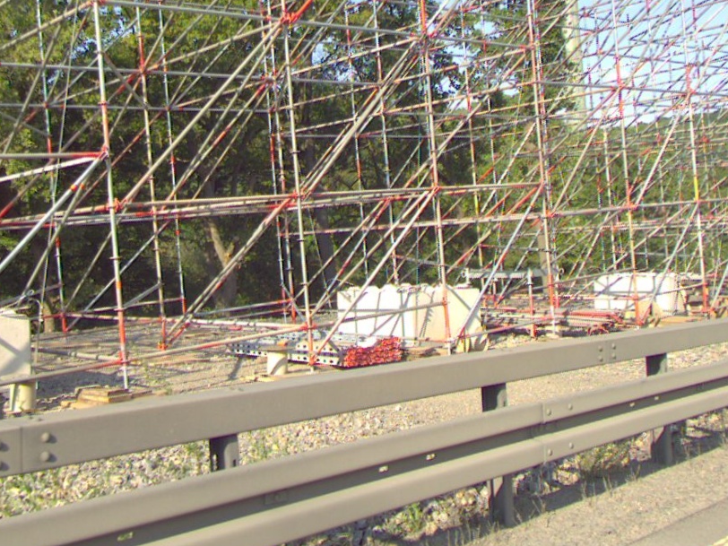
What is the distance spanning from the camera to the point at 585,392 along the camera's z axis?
9.36 meters

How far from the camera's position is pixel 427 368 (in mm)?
11348

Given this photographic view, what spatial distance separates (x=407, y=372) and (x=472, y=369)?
30.1 inches

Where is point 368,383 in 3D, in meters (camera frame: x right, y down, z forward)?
(0.01, 1.15, 9.93)

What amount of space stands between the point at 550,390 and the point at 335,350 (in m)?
3.09

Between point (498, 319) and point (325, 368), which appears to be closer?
point (325, 368)

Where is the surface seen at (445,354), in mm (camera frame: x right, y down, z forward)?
(1024, 1041, 12215)

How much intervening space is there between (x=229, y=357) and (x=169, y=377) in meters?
2.40

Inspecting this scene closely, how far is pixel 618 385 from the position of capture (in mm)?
9816

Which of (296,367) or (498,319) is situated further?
(498,319)

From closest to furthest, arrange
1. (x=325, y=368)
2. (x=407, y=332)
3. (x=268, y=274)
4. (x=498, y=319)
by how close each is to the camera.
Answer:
1. (x=325, y=368)
2. (x=407, y=332)
3. (x=498, y=319)
4. (x=268, y=274)

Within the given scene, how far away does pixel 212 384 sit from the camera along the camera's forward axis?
9.90 metres

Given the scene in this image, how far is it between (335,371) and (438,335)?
342 centimetres

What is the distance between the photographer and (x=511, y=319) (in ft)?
52.3

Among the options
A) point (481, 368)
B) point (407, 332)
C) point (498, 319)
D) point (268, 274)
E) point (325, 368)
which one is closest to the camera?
point (325, 368)

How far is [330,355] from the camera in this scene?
11.6m

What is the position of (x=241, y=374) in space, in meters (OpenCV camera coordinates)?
(-1.50, 1.19, 10.81)

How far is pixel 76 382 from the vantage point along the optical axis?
10059mm

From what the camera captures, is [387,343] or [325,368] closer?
[325,368]

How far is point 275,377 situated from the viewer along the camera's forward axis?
10258 millimetres

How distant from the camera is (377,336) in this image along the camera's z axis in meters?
14.0

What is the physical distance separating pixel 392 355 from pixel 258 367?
178 cm

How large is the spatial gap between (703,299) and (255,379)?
1254cm
